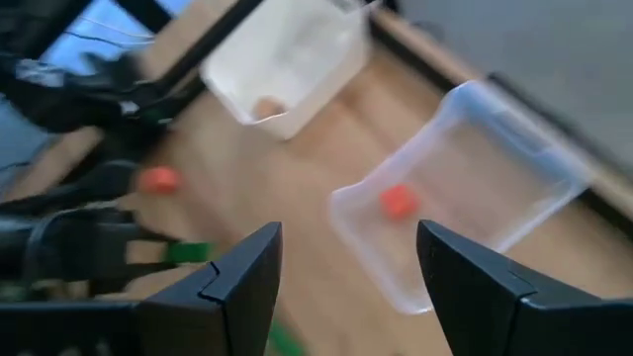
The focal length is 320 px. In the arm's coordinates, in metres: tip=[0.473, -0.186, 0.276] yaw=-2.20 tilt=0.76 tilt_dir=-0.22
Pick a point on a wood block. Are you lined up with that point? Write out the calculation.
Wood block: at (267, 105)
Going straight down, the gripper lands at: (420, 271)
Offset right in the picture ~ -0.177 m
Offset up in the picture ~ 0.216 m
Picture right, in the arm's axes = (cos(yaw), sin(yaw)) = (cos(-2.20), sin(-2.20)) = (-0.589, -0.808)
Picture up, in the arm's axes = (-sin(yaw), cos(yaw)) = (0.808, -0.589)
Move = offset right * picture right + offset up * picture up = -0.177 * (-0.589, -0.808) + 0.216 * (0.808, -0.589) = (0.279, 0.016) m
Goal = tip + move = (0.473, -0.186) + (0.279, 0.016) = (0.752, -0.170) m
Distance to move = sqrt(0.279**2 + 0.016**2) = 0.279 m
Lined up (within 0.02 m)? 0.279 >= 0.02, so no
